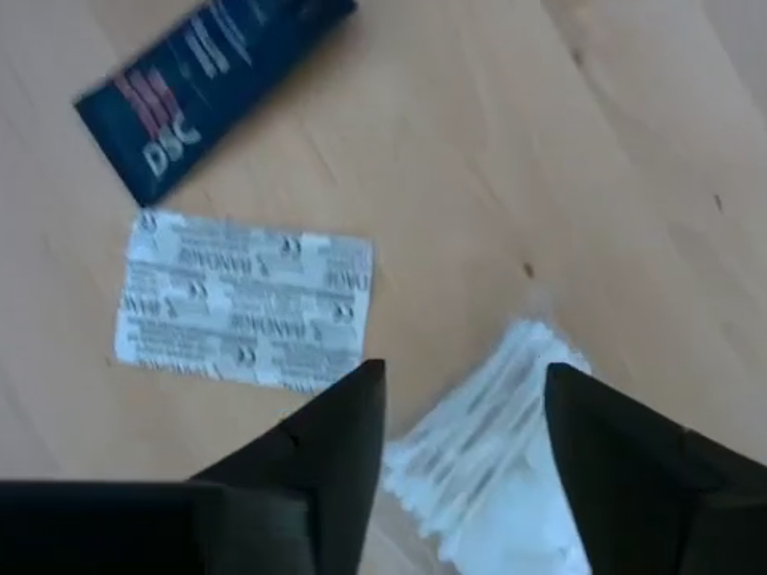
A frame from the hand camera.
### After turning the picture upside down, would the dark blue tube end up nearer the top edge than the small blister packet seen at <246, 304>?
No

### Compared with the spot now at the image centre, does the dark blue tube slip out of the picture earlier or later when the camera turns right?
Earlier

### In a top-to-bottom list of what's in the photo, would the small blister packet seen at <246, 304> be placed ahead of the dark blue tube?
No

